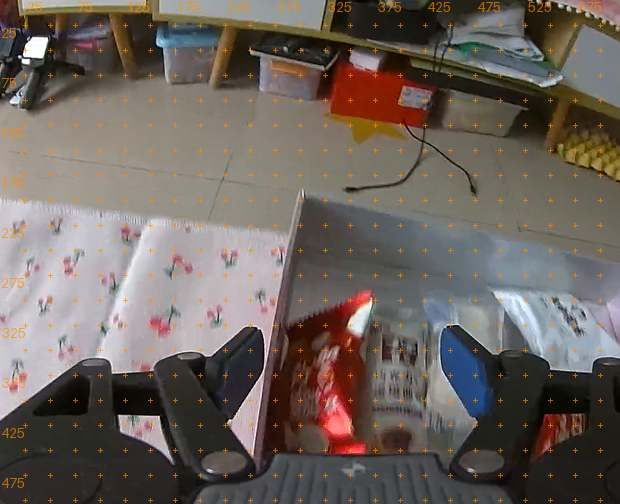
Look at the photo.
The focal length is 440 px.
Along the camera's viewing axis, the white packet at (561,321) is 21.6 centimeters out.
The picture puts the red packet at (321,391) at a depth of 17.1 centimeters.
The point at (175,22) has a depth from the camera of 80.1 centimeters.
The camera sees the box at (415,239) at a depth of 24.0 centimeters.
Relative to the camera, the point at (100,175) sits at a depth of 73.5 centimeters.
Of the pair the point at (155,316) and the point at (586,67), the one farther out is the point at (586,67).
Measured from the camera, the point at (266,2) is 75.7 centimeters away.
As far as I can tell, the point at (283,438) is 17.0 centimeters from the camera.
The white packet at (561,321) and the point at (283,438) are 16.4 centimeters apart.
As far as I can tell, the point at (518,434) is 6.4 centimeters from the camera.
